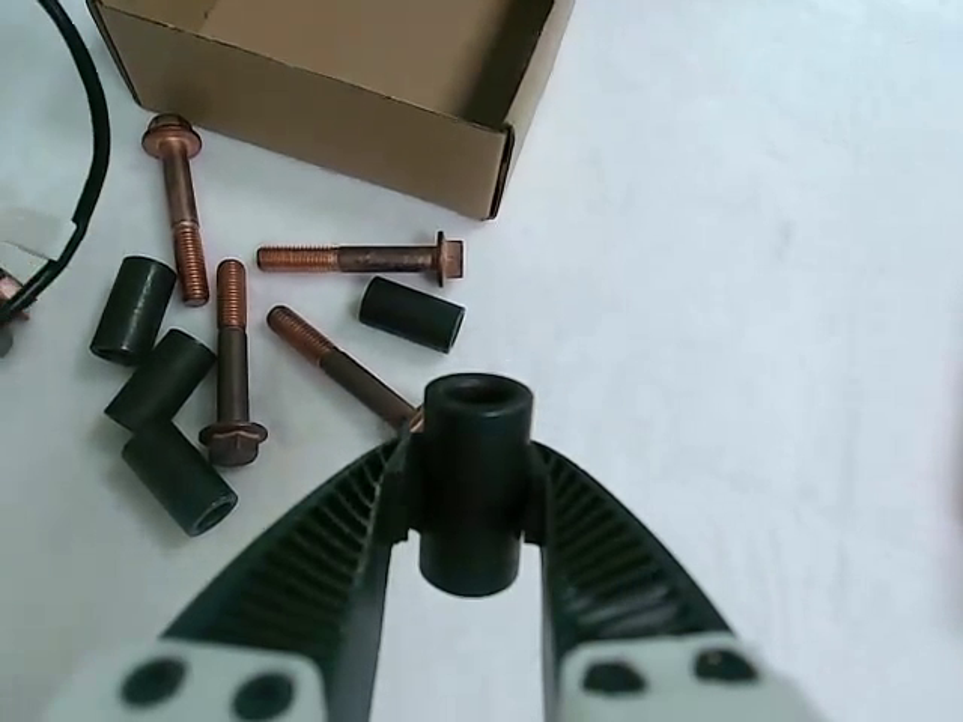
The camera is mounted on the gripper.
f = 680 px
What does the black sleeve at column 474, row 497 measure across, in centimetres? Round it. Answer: Around 2 centimetres across.
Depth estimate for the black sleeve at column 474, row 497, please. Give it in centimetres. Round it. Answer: It's 13 centimetres away.
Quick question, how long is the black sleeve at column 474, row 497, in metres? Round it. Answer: Around 0.04 metres long.
